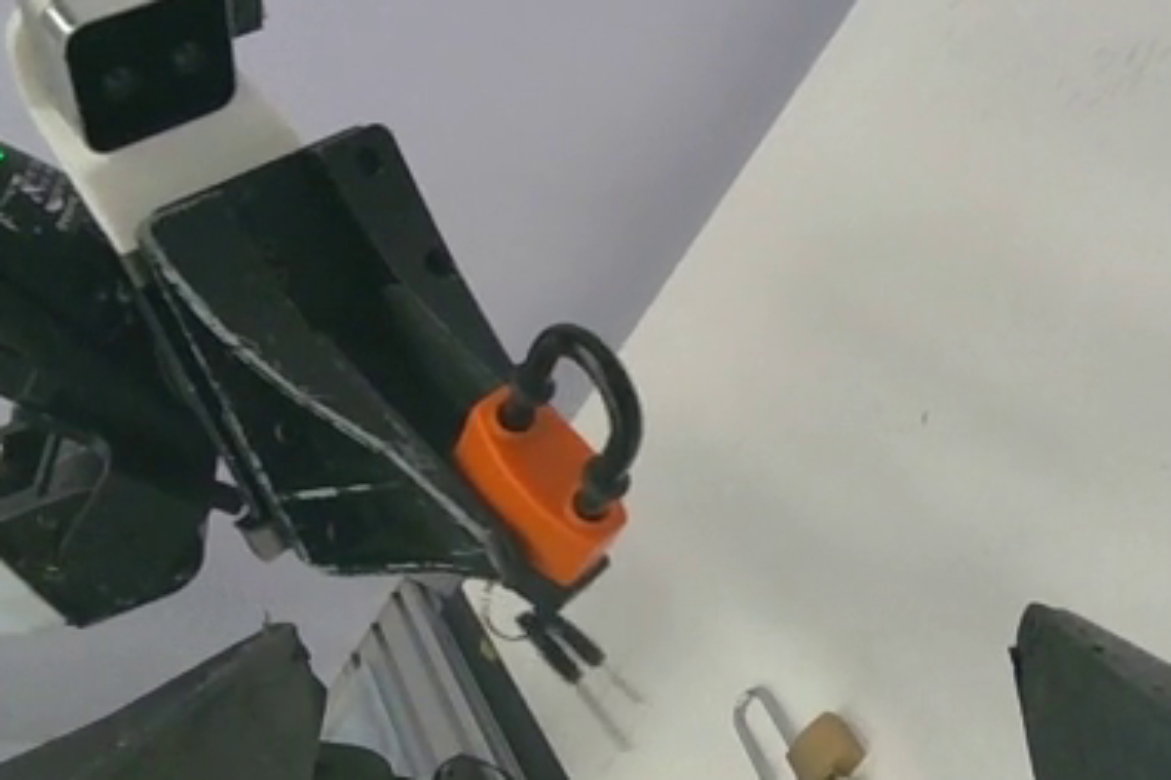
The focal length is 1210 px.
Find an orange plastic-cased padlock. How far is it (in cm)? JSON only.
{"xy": [528, 473], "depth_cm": 25.9}
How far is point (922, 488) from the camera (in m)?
0.560
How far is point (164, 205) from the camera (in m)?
0.299
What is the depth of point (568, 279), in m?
0.874
